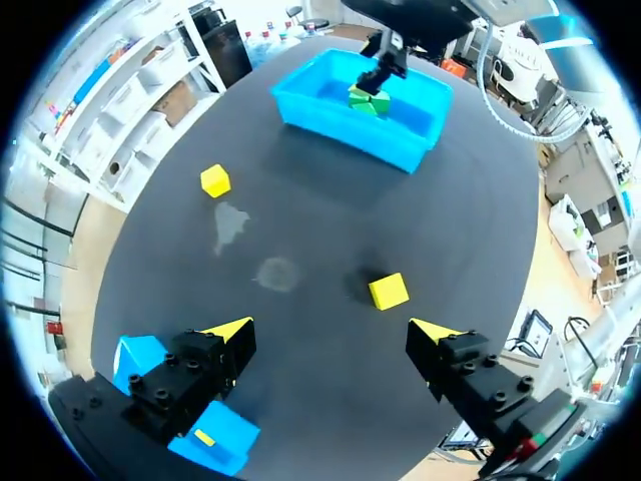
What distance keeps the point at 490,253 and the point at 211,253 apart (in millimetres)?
385

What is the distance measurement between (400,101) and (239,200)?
32.0cm

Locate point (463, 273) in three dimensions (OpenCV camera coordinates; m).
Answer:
(0.172, 0.036, 0.232)

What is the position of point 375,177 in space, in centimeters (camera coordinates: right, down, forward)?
(5.9, -8.9, 26.7)

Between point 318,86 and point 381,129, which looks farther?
point 318,86

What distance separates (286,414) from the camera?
0.199 meters

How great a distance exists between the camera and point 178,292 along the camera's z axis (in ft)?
0.784

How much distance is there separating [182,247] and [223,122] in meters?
0.240

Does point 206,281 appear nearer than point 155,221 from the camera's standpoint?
Yes

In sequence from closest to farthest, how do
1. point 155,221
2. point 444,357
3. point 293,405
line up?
point 444,357 < point 293,405 < point 155,221

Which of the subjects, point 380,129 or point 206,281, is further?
point 206,281

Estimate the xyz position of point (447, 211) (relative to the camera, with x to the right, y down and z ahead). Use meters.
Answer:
(0.158, -0.045, 0.252)

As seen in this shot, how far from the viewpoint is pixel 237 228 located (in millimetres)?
257

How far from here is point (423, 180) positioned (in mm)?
264

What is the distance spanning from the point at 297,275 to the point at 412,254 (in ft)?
0.452

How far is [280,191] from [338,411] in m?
0.291

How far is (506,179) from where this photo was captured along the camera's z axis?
0.872 ft

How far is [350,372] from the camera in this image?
21.2 cm

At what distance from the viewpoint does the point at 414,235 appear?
0.246 m

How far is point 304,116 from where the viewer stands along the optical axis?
25.7 centimetres

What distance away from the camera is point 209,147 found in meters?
0.297

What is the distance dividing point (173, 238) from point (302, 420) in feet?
1.033

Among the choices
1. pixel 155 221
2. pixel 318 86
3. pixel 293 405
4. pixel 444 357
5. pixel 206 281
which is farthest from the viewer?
pixel 318 86
